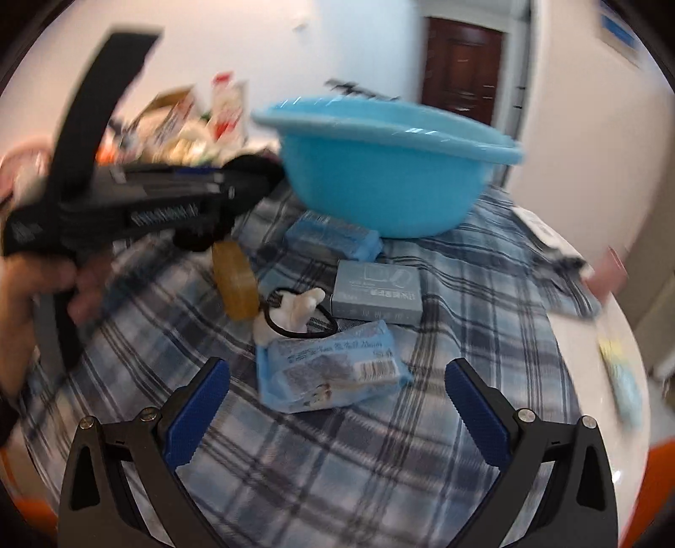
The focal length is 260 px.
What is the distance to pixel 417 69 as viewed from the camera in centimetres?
251.8

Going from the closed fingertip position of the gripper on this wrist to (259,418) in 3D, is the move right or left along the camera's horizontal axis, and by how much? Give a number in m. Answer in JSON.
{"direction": "left", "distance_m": 0.046}

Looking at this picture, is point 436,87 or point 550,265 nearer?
point 550,265

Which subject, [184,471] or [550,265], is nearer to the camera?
[184,471]

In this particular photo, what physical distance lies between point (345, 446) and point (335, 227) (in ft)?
0.57

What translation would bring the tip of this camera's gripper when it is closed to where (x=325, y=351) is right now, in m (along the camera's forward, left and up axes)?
(0.005, 0.007, 0.001)

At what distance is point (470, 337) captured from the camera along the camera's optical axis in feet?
0.57

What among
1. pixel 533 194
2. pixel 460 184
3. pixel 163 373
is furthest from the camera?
pixel 533 194

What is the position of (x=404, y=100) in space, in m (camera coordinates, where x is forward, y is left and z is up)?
(2.575, -0.851, 2.314)

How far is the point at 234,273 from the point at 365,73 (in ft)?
7.43

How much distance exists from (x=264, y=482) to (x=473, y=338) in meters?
0.17

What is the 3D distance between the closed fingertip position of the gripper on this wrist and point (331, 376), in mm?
13

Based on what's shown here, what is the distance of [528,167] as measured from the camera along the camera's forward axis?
1.00 metres

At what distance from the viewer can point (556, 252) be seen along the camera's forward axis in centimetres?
26.2

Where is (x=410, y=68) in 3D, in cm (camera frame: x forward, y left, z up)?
(230.4, -91.7, 271.0)

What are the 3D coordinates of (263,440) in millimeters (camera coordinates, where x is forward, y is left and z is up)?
(122, 41, -87)

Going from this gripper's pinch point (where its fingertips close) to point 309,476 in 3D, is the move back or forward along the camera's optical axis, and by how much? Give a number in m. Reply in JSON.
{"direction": "back", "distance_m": 0.020}

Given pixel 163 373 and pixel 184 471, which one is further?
pixel 163 373

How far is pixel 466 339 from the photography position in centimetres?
17.3

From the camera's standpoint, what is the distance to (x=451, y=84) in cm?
257.8

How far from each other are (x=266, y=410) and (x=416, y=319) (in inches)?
4.58

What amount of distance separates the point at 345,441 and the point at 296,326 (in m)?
0.07

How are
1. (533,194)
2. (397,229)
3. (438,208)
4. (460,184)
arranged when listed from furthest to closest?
(533,194), (397,229), (438,208), (460,184)

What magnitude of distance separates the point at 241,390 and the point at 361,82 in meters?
2.26

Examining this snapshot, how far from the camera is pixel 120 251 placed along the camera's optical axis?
0.788 ft

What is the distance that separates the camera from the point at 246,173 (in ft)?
0.54

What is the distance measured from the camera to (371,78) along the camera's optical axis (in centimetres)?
171.5
